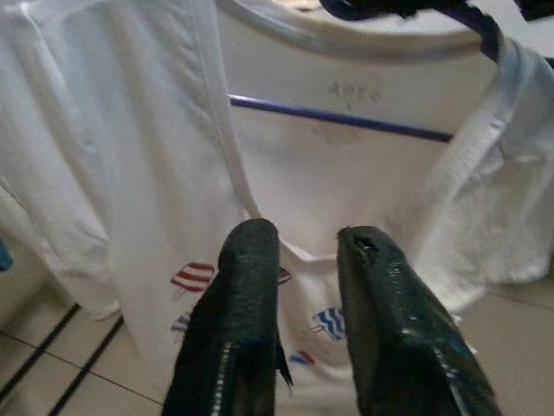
What is the distance between the camera and the surface at (12, 330)? The depth at the surface at (12, 330) is 0.86 m.
How far is the surface at (351, 335) located from the surface at (211, 288)? The segment joining the surface at (351, 335) and the surface at (211, 288) has a length of 0.03 m.
I'd like to know the distance between the surface at (19, 372) and the surface at (439, 317). The estimated distance from the surface at (439, 317) to the surface at (19, 372) is 1.06 m.
Report the depth value at the surface at (439, 317). The depth at the surface at (439, 317) is 0.06 m.
Give the depth of the surface at (351, 335) relative to the camera. The estimated depth of the surface at (351, 335) from the camera is 0.08 m.
